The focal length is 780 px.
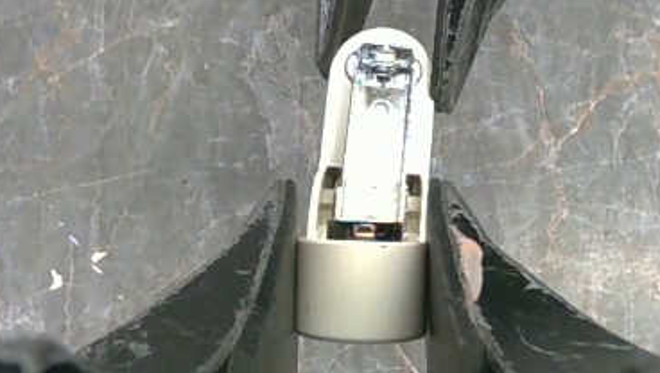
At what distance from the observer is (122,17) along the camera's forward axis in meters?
0.47

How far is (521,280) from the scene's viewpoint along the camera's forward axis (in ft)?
0.32

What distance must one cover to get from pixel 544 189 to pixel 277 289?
0.33 meters

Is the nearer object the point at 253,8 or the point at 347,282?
the point at 347,282

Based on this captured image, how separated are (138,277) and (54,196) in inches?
2.81

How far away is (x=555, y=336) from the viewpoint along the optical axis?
7.8cm

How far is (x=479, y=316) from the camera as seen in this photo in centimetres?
8.5

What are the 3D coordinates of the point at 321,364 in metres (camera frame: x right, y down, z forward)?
(-0.003, 0.087, 0.395)

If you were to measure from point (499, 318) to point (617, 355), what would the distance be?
0.01 meters

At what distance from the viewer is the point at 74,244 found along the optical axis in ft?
1.43

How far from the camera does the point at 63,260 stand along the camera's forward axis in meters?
0.43

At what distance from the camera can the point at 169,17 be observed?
1.540 feet

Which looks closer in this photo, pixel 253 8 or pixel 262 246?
pixel 262 246

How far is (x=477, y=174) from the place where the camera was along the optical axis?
0.41 meters

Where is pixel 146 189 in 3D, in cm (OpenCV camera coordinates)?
(-10.1, 0.1, 43.8)

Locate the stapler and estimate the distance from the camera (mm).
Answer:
(377, 140), 166 mm

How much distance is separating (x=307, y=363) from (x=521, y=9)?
0.744 ft
